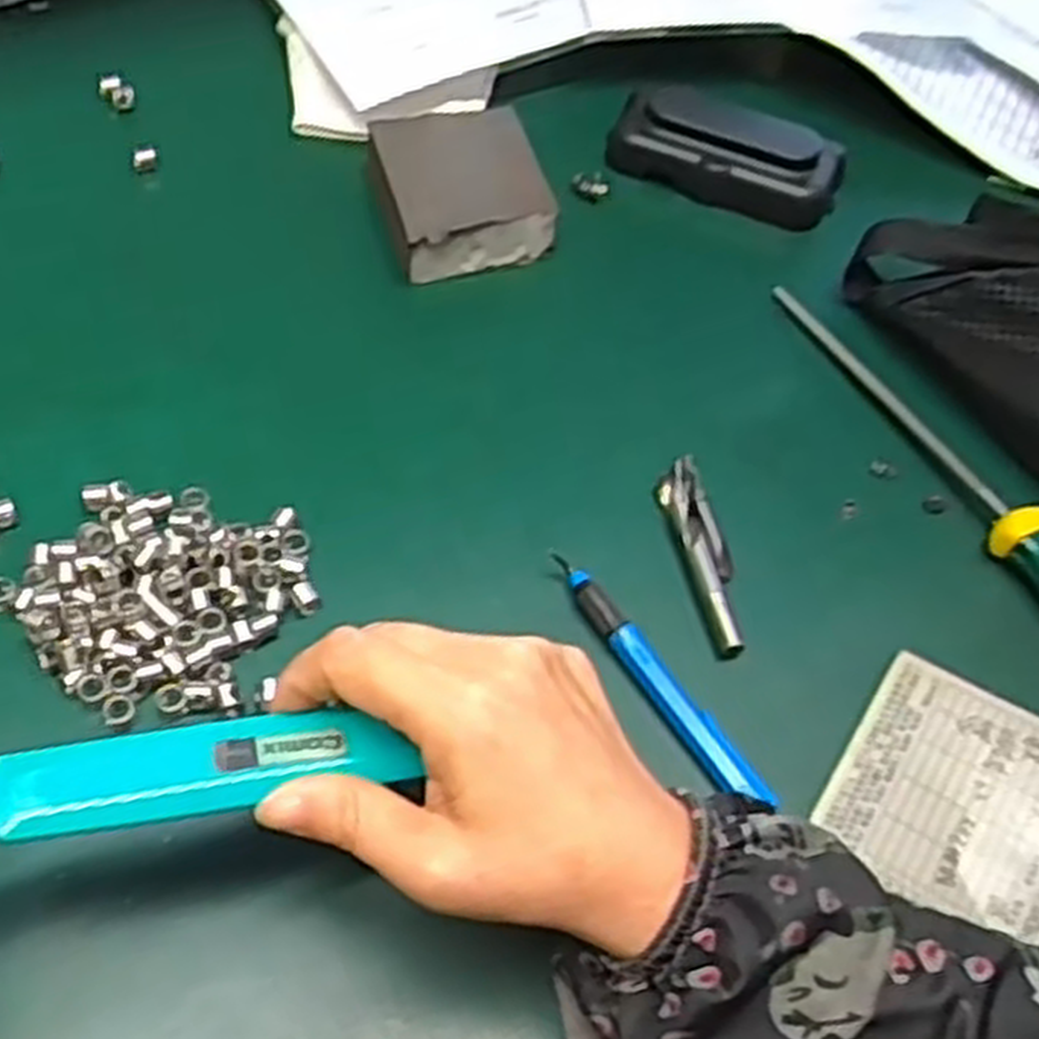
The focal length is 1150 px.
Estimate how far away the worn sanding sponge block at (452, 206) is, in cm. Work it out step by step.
Opposite edges: (380, 207), (544, 173)
Actual size ≈ 7.4 cm
Apparent size = √((544 - 380)² + (207 - 173)²) = 167 px
Distance from the camera = focal length × actual size / apparent size = 1150 × 7.4 / 167 = 51.0 cm
